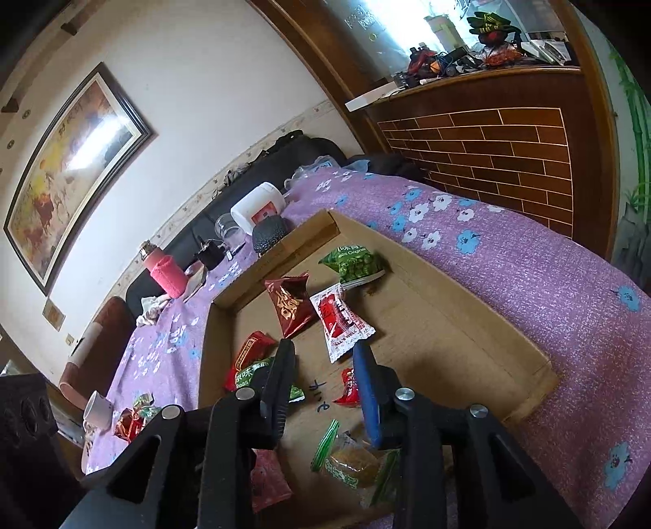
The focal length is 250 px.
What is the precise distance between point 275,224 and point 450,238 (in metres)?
0.299

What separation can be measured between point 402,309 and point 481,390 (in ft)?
0.297

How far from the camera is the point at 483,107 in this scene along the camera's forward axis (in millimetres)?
488

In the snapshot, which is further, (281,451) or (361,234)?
(361,234)

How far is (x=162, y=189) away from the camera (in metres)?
1.456

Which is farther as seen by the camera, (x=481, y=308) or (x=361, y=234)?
(x=361, y=234)

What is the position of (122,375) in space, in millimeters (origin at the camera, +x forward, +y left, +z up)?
(465, 524, -250)

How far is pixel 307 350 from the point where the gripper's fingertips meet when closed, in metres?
0.084

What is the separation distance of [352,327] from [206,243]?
1.767 ft

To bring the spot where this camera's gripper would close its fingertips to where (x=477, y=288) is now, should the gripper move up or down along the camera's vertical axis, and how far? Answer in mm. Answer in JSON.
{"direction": "up", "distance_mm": 31}

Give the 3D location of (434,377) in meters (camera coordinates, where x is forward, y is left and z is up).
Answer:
(0.133, -0.069, -0.059)

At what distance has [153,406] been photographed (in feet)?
0.953

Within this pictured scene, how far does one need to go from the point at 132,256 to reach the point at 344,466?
6.922ft

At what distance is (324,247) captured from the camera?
0.330 m

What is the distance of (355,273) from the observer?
209 millimetres

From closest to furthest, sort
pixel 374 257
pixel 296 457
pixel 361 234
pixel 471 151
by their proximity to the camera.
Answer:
pixel 296 457
pixel 374 257
pixel 361 234
pixel 471 151

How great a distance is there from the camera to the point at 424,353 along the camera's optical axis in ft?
0.491

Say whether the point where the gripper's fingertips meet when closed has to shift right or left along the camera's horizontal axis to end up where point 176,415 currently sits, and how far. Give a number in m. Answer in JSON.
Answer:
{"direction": "left", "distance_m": 0.048}

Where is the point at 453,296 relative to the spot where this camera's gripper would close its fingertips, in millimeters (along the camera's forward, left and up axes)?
(9, -80, 27)

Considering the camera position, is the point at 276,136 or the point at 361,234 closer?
the point at 361,234

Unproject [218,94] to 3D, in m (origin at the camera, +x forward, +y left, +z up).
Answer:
(1.292, 0.729, 1.320)

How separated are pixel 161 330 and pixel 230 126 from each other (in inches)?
59.99

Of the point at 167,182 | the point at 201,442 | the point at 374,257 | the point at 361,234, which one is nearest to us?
the point at 201,442

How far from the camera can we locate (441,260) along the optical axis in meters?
0.195

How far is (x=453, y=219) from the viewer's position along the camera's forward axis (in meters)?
0.205

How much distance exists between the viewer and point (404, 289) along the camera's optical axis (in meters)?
0.200

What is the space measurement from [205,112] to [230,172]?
52.2cm
